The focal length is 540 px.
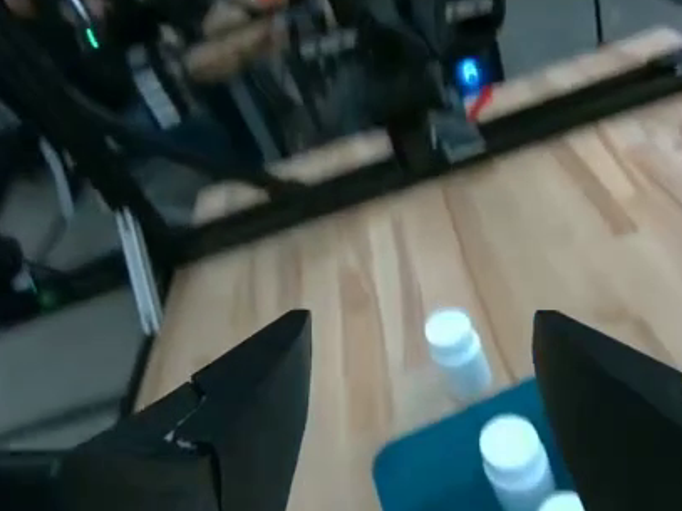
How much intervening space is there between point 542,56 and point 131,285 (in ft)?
7.747

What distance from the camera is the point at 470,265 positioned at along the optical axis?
1.825 ft

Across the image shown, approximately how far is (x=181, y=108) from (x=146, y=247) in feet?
3.591

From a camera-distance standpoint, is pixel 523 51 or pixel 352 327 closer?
pixel 352 327

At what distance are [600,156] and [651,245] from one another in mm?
160

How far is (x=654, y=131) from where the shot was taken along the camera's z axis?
1.966 feet

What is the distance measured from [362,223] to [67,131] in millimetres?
352

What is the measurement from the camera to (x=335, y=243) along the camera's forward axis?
67.3cm

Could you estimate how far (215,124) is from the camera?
174.9cm

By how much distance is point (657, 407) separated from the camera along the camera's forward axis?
0.066 metres

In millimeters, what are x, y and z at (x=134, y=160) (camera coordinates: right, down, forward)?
(-247, -116, 674)

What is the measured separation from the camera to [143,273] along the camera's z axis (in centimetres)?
70.0

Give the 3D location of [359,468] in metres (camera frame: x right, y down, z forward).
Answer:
(0.015, 0.169, 0.436)

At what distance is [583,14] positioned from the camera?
270.0 cm

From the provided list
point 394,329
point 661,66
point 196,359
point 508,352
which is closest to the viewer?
point 508,352

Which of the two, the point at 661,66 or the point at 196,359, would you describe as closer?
the point at 196,359

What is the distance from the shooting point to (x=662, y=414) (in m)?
0.065

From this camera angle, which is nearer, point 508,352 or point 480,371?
point 480,371

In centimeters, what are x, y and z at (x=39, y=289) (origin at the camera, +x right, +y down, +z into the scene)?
(-43.2, 4.8, 81.5)

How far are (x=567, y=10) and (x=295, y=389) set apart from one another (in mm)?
3252

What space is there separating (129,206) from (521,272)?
1.569ft

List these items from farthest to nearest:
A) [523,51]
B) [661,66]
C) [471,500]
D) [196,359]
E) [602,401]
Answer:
[523,51]
[661,66]
[196,359]
[471,500]
[602,401]

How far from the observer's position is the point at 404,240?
24.73 inches
